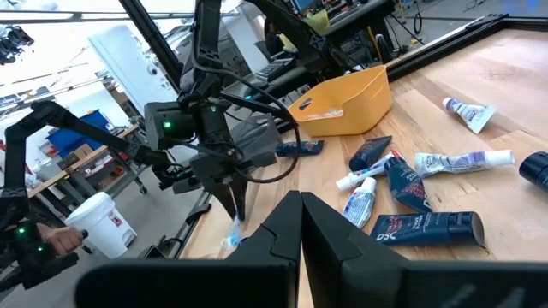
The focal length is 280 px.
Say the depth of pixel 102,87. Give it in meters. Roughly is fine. 3.84 m
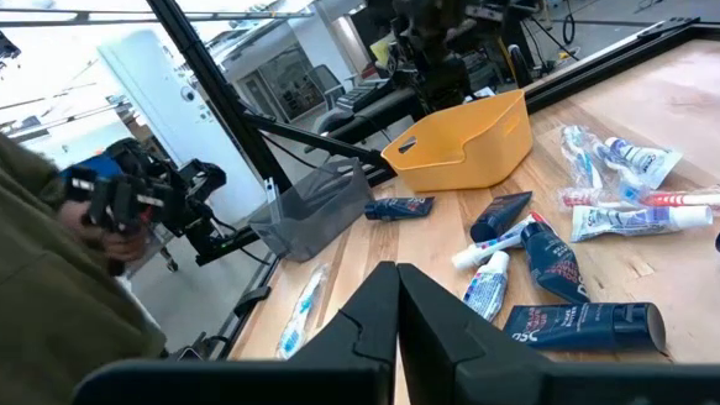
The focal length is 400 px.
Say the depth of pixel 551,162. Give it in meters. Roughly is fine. 0.51 m
